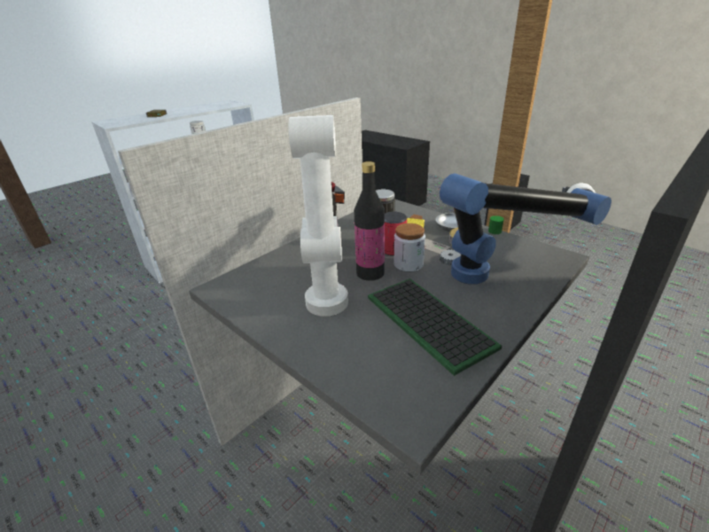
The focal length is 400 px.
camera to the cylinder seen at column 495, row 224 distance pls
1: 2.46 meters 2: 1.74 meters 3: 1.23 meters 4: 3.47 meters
3
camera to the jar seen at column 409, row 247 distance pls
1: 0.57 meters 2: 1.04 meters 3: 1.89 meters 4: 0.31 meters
2
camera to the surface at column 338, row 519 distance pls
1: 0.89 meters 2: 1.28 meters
2
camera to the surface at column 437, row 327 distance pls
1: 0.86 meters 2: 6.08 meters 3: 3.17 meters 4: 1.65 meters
1
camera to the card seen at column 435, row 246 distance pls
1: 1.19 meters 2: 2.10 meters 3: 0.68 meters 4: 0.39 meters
1
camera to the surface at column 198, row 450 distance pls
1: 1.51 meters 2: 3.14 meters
1
